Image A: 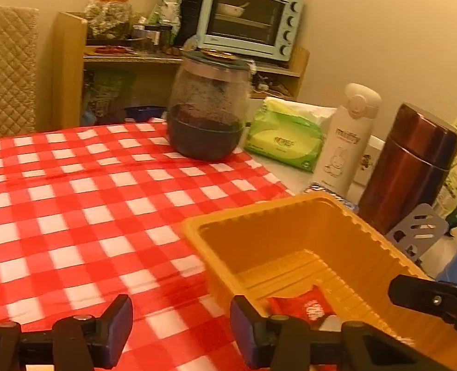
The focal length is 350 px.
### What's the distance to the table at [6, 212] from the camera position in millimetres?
328 mm

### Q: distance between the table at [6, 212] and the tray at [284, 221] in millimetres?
310 mm

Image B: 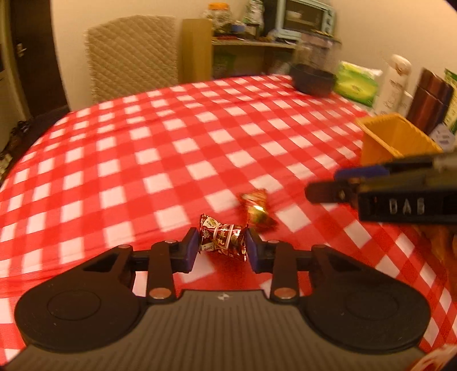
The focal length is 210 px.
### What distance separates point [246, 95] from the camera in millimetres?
429 mm

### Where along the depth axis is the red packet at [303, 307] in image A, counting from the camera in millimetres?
296 mm

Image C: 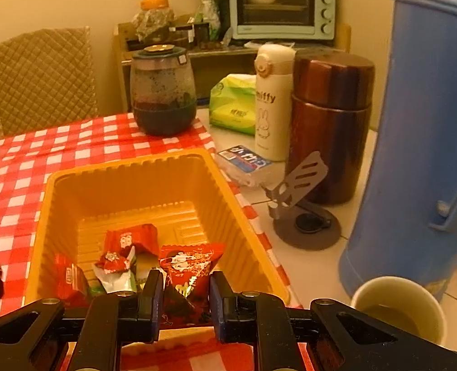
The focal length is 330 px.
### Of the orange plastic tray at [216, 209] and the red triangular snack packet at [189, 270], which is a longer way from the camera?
The orange plastic tray

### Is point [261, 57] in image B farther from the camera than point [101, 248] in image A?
Yes

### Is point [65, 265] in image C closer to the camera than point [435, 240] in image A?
Yes

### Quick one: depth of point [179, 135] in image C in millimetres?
636 mm

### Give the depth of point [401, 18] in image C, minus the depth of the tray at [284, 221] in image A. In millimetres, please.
-158 mm

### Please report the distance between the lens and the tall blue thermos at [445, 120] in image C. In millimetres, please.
198 mm

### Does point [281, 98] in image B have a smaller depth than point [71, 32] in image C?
Yes

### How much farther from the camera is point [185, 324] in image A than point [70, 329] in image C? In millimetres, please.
195 mm

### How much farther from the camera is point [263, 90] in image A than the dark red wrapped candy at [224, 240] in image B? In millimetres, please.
1193 mm

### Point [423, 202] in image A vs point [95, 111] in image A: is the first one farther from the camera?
No

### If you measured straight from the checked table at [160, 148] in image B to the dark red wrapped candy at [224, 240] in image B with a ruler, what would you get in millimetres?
177 mm

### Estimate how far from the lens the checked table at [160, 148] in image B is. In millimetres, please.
278 mm

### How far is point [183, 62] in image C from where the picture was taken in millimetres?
580 mm

